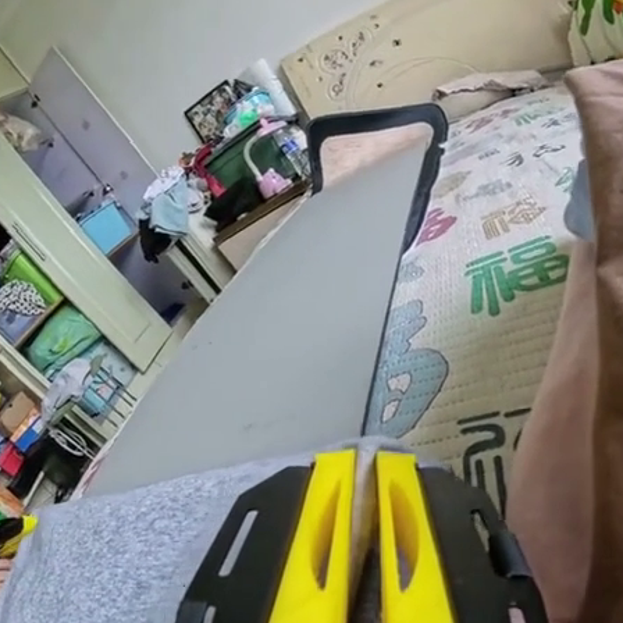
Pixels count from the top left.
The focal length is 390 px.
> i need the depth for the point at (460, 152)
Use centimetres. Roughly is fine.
87cm or so.
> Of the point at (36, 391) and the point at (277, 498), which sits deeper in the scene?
The point at (36, 391) is the farther one.
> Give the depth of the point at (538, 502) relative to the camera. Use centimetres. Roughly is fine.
I'd estimate 11cm.
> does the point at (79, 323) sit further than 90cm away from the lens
Yes
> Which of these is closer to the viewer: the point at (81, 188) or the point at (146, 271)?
The point at (81, 188), by the look of it.
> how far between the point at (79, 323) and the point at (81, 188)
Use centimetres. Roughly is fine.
The distance is about 99cm.
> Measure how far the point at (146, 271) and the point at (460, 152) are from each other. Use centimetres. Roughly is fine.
253cm
